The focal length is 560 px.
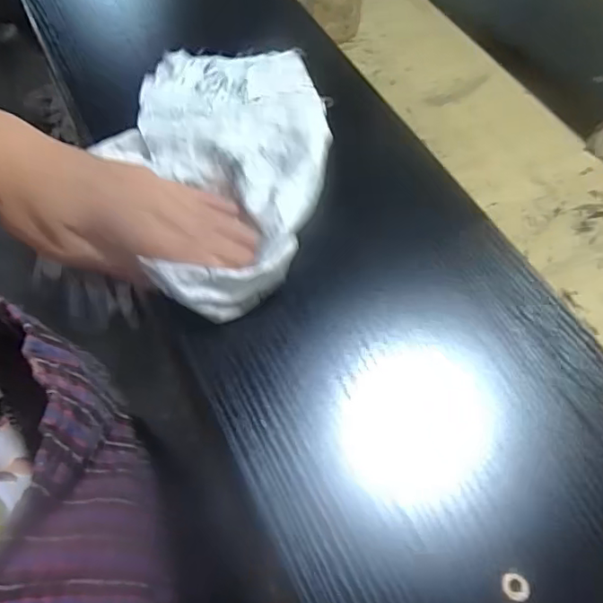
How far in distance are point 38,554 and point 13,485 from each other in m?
0.04

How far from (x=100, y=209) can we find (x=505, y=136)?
24.91 inches

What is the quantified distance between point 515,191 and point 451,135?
0.404ft

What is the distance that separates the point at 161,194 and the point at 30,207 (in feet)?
0.24

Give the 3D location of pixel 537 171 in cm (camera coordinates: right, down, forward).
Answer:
(30.9, -16.9, 73.3)

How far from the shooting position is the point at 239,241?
33.9 cm

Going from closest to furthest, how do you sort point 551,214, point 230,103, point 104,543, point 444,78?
point 104,543 < point 230,103 < point 551,214 < point 444,78

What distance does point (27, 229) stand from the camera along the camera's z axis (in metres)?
0.31

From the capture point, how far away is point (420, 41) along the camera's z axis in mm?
898

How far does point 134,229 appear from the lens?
1.018 feet

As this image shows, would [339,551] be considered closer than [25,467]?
No

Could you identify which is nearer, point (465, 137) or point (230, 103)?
point (230, 103)

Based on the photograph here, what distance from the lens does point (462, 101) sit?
2.625 feet

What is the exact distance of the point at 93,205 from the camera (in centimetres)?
30.8

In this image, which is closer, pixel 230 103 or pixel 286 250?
pixel 286 250

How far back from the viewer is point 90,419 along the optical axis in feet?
0.90

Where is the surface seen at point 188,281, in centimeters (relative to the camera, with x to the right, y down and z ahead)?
(-6.1, -1.1, 30.6)

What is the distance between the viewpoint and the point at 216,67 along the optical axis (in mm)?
453

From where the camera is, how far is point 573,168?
29.00 inches

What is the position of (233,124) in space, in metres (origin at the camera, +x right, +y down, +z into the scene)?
(-0.045, -0.118, 0.372)

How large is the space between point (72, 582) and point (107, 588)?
0.92 inches

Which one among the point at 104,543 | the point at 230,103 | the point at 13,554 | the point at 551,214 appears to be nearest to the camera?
the point at 13,554

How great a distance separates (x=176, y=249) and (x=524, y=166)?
579 mm
